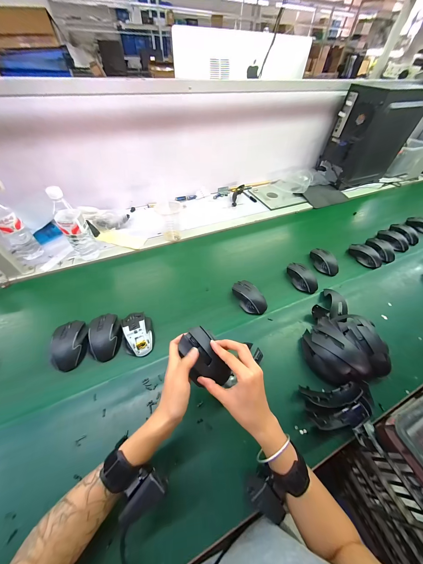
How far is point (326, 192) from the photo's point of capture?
1.016 metres

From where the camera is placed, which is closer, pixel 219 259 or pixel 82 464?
pixel 82 464

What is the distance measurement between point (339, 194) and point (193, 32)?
35.75 inches

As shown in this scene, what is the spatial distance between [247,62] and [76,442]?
1.360m

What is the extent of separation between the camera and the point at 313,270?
69.8 cm

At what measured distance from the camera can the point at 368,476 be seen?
0.457 m

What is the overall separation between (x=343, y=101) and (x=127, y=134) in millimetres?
970

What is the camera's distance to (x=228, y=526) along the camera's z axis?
312mm

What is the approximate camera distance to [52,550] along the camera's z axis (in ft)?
0.763

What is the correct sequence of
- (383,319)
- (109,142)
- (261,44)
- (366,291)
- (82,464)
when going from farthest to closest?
1. (261,44)
2. (109,142)
3. (366,291)
4. (383,319)
5. (82,464)

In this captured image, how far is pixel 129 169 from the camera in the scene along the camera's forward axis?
0.802 meters

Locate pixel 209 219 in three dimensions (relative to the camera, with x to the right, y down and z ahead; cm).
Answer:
(-1.1, -27.0, 85.7)

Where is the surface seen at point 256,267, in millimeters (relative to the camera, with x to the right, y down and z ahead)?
(195, -62, 860)

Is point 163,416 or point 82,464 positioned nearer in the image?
point 163,416

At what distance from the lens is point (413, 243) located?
30.98 inches

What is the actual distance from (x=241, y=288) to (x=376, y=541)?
2.363 feet

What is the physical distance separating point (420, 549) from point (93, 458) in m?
0.655

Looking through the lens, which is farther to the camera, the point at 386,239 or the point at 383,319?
the point at 386,239

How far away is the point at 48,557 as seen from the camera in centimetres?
23.1

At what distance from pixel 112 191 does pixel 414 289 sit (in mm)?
1154

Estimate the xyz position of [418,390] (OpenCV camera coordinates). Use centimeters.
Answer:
(45.6, 24.0, 43.4)

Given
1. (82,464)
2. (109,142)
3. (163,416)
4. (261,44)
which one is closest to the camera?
(163,416)

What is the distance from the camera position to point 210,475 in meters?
0.350
